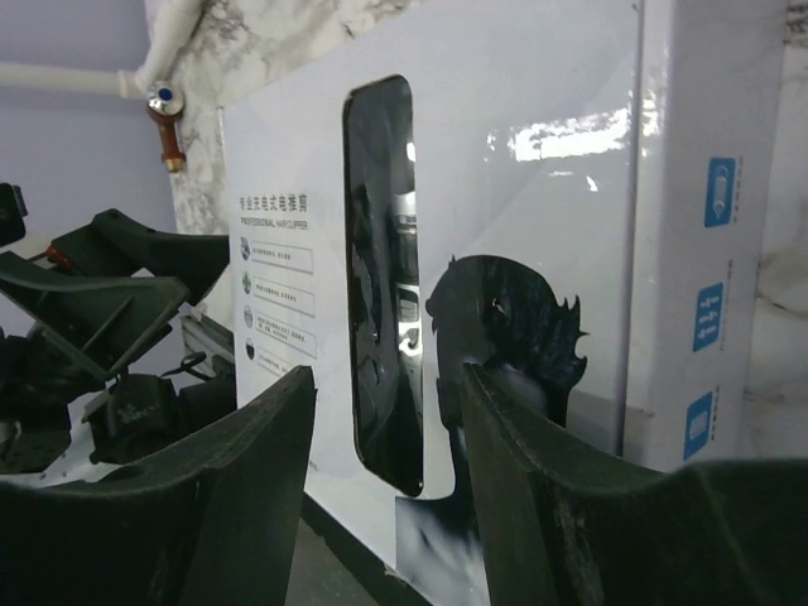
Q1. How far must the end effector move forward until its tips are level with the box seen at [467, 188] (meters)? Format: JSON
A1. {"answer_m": 0.036}

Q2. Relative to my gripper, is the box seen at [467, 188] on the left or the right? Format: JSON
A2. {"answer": "right"}

